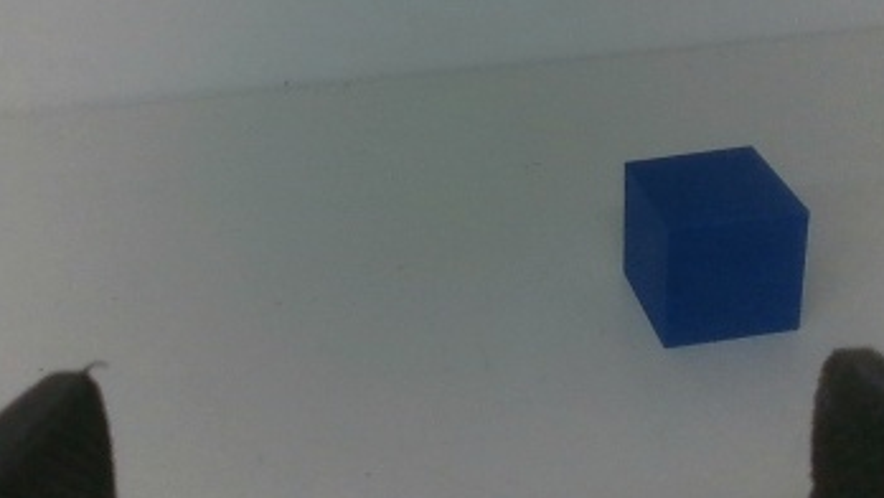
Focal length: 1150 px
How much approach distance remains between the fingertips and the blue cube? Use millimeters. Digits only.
249

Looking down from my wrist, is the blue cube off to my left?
no

